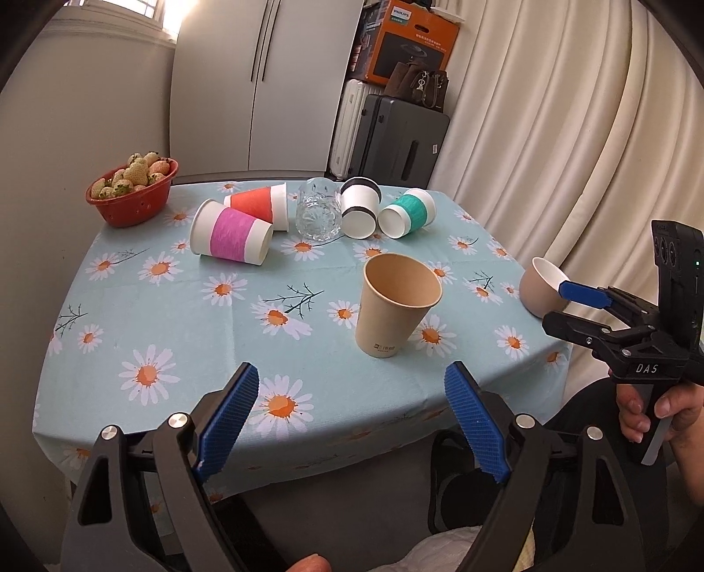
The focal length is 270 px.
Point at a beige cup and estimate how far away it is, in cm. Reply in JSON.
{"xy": [399, 288], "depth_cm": 27.0}
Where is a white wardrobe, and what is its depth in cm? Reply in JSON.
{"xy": [258, 80], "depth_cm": 108.4}
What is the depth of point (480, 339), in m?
0.322
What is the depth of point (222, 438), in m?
0.075
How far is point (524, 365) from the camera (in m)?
0.313
